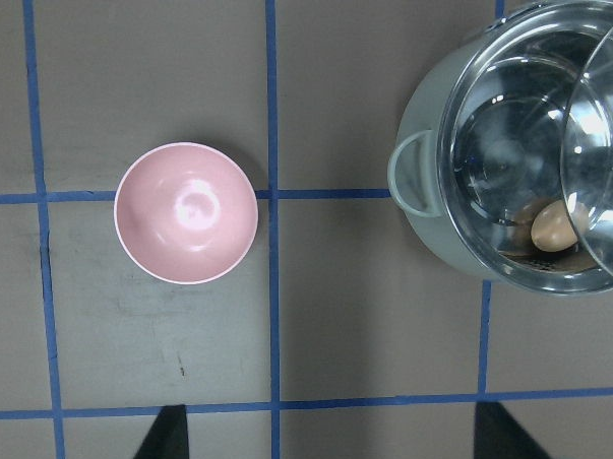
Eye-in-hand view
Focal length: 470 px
Q: how much sideways and how much vertical for the gripper to target the pink bowl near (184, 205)
Answer in a sentence.
A: To point right at the pink bowl, I need to shift 4.9 inches left and 2.5 inches up.
Q: How much reach is still needed along the approach axis to get level with the pink bowl? Answer in a sentence.
A: Moving straight along its axis, the tool tip reaches the level of the pink bowl after 13.3 inches.
